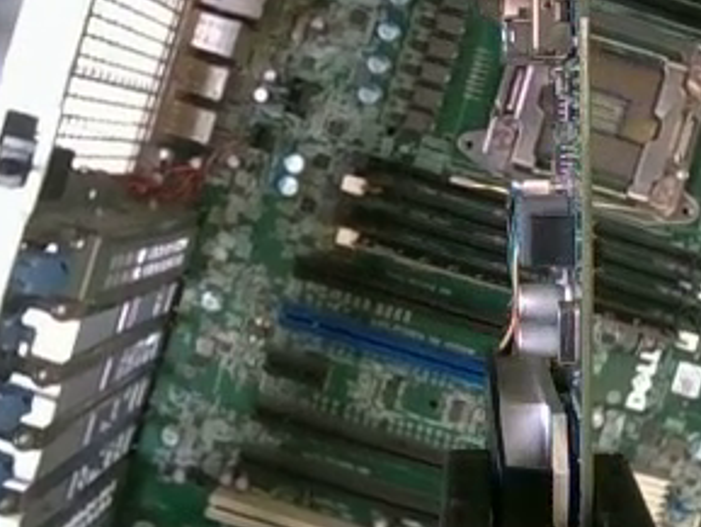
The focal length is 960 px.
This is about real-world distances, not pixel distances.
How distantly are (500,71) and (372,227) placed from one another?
8.1 centimetres

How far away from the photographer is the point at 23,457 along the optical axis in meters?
0.309

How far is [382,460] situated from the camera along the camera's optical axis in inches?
15.82

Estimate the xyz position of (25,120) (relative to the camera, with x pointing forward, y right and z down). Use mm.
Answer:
(253, -82, -37)

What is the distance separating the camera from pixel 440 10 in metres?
0.376

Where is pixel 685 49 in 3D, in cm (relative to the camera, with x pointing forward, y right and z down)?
(36.9, 13.5, -8.6)

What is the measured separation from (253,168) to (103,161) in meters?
0.077

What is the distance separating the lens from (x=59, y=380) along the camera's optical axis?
0.997 feet

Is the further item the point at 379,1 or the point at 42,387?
the point at 379,1

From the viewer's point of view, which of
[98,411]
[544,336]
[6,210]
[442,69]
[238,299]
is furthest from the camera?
[238,299]

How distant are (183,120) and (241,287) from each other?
7.2 cm

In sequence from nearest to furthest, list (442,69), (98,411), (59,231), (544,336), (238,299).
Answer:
(544,336)
(59,231)
(98,411)
(442,69)
(238,299)

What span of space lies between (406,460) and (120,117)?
0.178 m

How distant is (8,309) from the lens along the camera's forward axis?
29.2 centimetres

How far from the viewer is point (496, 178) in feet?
1.256

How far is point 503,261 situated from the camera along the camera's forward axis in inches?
15.06

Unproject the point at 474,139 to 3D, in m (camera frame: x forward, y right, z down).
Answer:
(0.383, 0.050, -0.050)

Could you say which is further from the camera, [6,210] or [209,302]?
[209,302]

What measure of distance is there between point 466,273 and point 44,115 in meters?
0.189

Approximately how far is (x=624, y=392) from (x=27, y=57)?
0.261 m

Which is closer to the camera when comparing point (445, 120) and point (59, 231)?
point (59, 231)

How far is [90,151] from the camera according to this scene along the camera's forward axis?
0.308m

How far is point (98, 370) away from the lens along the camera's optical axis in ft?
1.106
